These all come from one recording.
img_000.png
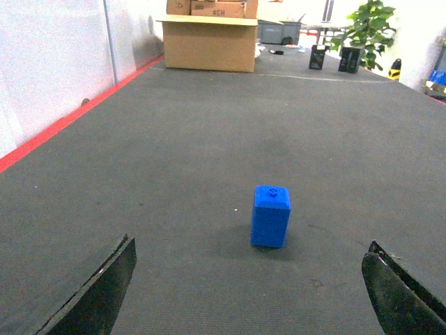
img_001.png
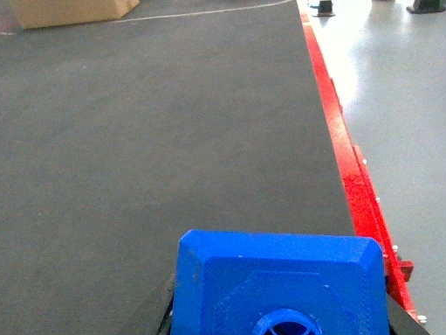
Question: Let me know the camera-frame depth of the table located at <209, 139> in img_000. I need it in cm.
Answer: About 68.0 centimeters.

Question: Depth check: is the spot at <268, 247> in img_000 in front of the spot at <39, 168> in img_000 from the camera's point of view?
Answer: Yes.

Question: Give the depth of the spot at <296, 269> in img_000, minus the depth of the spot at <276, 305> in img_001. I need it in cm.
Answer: 28.3 centimeters.

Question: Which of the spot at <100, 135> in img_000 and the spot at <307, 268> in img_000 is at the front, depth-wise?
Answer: The spot at <307, 268> in img_000.

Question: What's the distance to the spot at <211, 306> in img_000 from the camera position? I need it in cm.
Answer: About 30.2 centimeters.

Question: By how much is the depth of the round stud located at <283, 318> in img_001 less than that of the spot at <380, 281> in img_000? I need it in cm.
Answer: 2.9 centimeters.

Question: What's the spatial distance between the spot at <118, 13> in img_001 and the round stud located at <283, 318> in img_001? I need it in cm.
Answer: About 162.6 centimeters.

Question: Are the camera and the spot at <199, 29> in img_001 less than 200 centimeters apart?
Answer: Yes.

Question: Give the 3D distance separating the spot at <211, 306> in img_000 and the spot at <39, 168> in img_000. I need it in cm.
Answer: About 44.3 centimeters.

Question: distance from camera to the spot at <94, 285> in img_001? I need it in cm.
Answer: About 40.3 centimeters.

